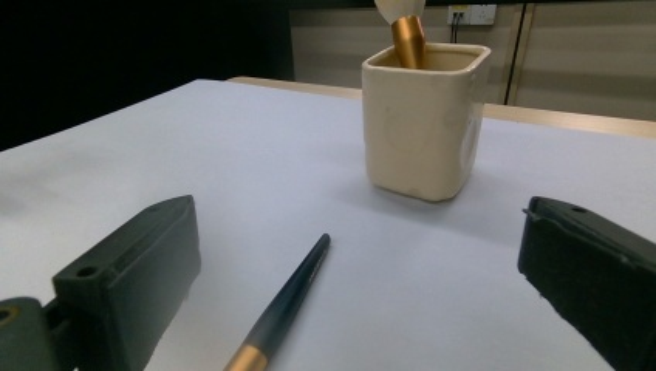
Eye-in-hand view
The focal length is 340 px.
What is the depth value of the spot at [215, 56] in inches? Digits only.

49.4

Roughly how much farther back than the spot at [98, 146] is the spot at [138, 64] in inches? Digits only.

22.8

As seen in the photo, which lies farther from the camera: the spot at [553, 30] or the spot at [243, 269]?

spot at [553, 30]

